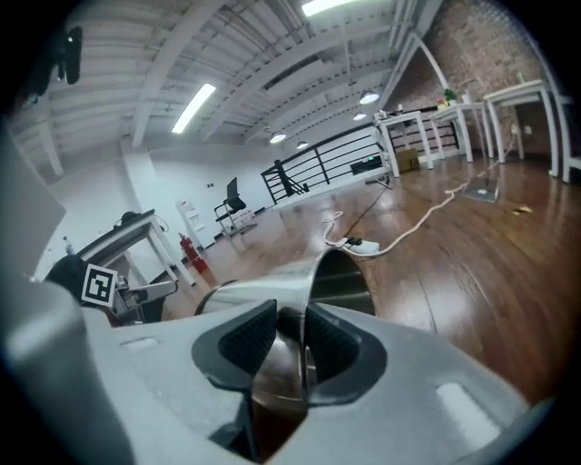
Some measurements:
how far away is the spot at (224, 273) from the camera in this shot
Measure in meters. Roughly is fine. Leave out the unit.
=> 1.0
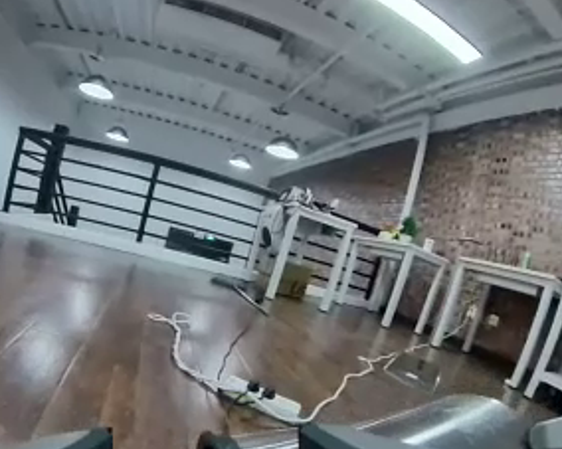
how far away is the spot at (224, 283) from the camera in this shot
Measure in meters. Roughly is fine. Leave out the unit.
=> 2.3
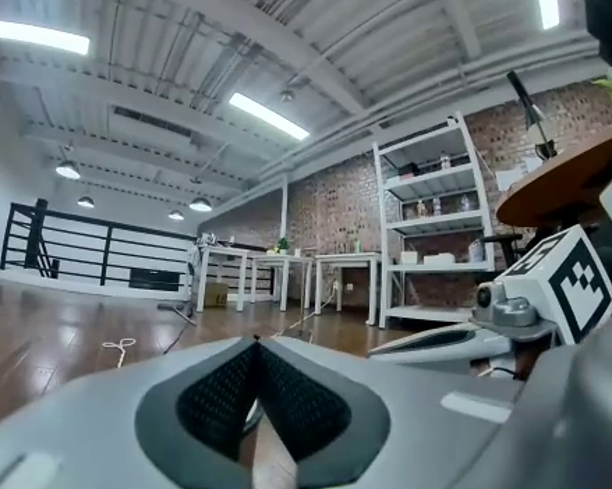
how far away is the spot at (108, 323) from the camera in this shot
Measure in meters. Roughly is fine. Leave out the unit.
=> 1.0
